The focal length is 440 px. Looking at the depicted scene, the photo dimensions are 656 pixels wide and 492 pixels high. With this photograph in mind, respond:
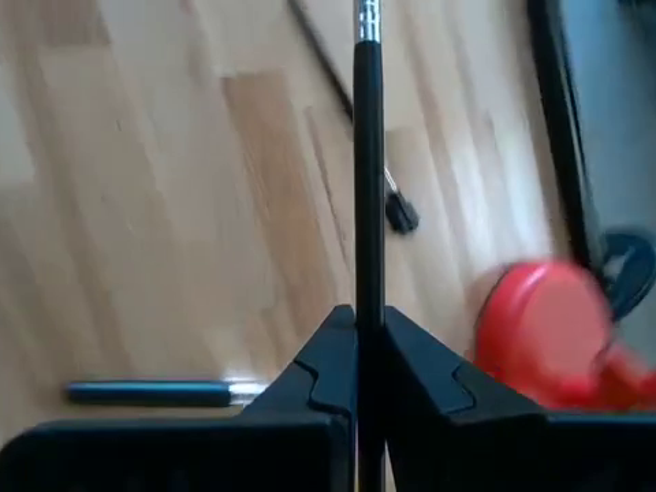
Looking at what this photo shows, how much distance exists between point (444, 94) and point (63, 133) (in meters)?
0.234

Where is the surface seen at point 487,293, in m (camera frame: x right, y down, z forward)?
(0.119, 0.035, 0.330)

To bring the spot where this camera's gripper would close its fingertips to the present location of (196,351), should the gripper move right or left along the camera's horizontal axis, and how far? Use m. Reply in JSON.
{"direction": "left", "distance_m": 0.074}

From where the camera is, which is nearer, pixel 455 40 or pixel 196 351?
pixel 196 351

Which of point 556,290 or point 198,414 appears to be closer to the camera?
point 198,414

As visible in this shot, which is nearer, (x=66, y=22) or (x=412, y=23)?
(x=66, y=22)

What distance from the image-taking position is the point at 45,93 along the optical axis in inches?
7.04

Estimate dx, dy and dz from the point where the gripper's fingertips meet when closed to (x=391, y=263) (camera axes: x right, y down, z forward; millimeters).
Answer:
(29, -8, 170)

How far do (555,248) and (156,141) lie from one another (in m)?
0.331

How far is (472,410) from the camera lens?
59 millimetres

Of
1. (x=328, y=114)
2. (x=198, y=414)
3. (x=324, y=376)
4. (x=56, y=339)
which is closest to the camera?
(x=324, y=376)

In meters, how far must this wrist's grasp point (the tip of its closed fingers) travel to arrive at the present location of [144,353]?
0.133

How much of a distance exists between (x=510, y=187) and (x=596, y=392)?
160 millimetres

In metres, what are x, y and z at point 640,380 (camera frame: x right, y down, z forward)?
(0.206, 0.089, 0.289)

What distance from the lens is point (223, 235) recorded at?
0.721ft

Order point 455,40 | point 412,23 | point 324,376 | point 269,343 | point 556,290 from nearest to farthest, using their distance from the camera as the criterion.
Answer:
point 324,376, point 269,343, point 412,23, point 455,40, point 556,290

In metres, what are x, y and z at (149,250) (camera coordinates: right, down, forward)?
(-0.081, 0.002, 0.201)

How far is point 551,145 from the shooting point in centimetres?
37.5

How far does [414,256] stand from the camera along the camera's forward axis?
0.952 ft

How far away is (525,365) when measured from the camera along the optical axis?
312mm

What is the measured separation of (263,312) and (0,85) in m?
0.148

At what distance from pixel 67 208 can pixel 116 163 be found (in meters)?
0.028

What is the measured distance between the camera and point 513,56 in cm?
34.8

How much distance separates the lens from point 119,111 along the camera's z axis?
19.4 centimetres

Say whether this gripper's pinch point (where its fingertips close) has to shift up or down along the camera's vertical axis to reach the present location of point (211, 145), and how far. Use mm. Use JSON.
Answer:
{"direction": "up", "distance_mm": 68}

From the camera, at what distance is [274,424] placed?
0.115 feet

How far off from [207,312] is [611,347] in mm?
347
